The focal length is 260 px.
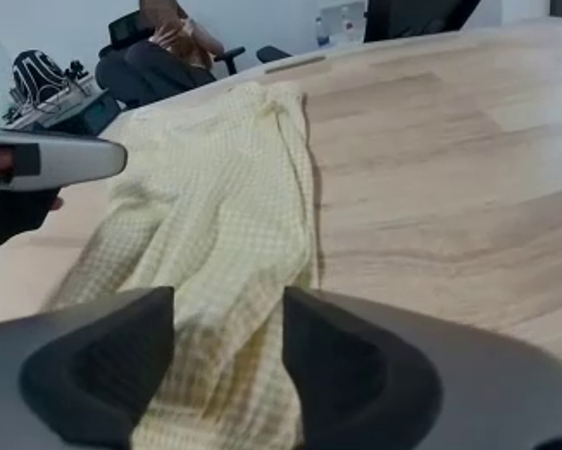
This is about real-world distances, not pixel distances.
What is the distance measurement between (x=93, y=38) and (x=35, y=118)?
786 millimetres

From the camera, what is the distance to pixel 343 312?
0.292 ft

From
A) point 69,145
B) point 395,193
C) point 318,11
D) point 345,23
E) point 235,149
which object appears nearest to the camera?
point 69,145

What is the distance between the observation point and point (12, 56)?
1.221 metres

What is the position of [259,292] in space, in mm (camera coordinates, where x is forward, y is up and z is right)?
(151, -38, -11)

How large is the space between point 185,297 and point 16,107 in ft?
7.451

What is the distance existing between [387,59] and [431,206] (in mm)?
306

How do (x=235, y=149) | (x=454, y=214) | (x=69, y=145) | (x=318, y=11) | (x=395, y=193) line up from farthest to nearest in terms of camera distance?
(x=318, y=11), (x=235, y=149), (x=395, y=193), (x=454, y=214), (x=69, y=145)

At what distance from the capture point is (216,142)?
260 millimetres

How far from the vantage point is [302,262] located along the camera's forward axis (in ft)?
0.529

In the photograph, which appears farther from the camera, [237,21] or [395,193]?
[237,21]

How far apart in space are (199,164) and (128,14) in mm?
1472

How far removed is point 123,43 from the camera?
1.000 metres

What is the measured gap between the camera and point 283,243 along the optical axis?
0.167m

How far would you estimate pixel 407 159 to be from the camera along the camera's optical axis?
0.689 ft

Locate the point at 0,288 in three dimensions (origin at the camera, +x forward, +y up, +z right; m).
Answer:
(0.196, -0.096, -0.304)

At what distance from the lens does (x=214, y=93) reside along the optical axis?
0.420 meters

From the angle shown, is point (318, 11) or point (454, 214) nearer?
point (454, 214)

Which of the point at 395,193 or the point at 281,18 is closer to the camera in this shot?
the point at 395,193

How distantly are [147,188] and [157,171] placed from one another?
1.04 inches

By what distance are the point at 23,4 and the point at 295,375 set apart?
9.247ft

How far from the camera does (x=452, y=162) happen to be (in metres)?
0.195

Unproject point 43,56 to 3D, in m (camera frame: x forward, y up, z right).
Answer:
(1.076, 1.120, -1.640)
